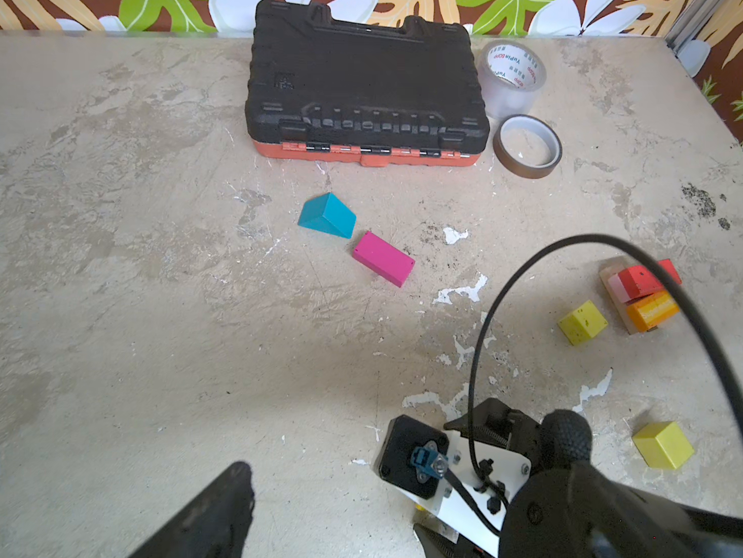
(1) left or right: the orange block at (652, 309) position relative to gripper in the image?
Solution: right
(2) Moving the orange block at (652, 309) toward the teal wedge: is that a move to the left or to the right in this view?
Solution: left
(3) If someone slid the orange block at (652, 309) over to the teal wedge, would it travel up or down in the frame?
Solution: up
